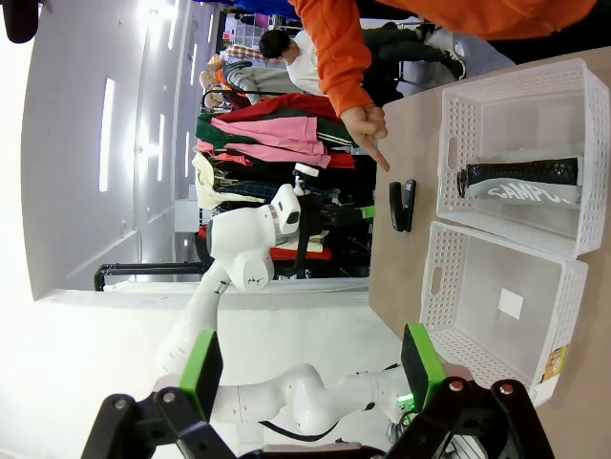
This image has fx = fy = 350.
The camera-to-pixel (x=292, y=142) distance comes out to 1.75 metres.
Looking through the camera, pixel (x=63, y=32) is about 1.73 metres away.
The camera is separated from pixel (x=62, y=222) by 2.10 metres.
